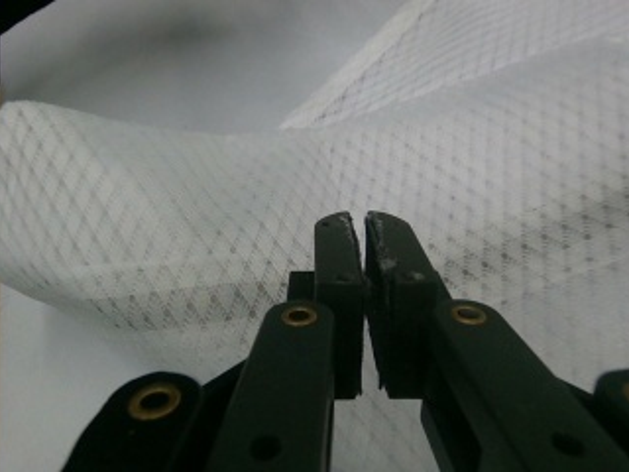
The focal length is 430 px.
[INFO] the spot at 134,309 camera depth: 5 inches
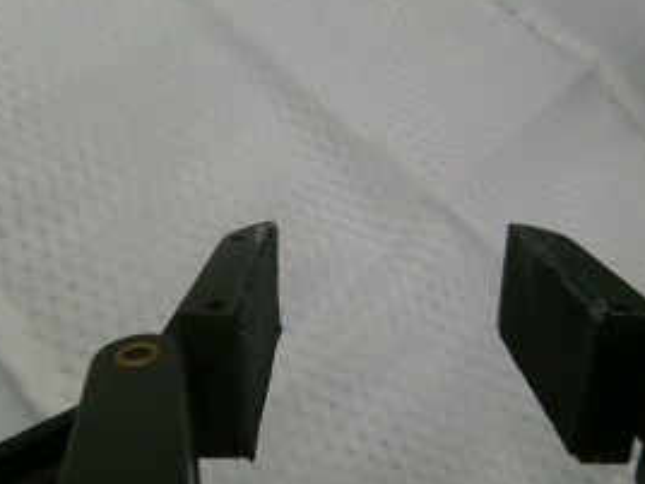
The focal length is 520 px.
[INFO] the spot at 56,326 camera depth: 6 inches
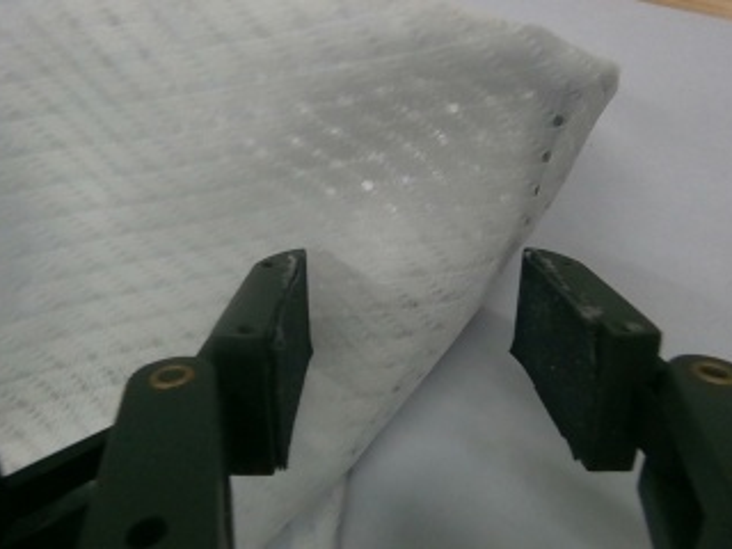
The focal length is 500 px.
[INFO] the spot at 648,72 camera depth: 6 inches
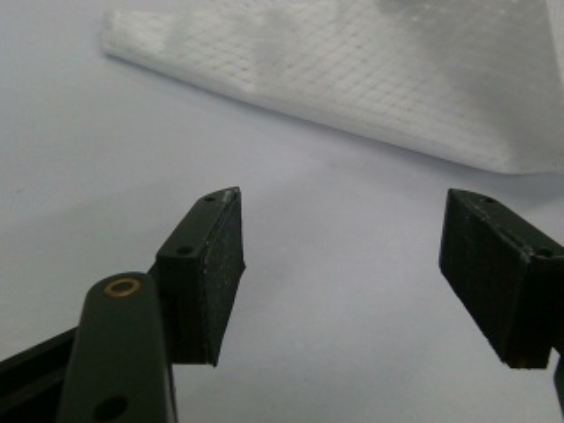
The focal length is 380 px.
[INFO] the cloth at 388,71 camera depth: 8 inches
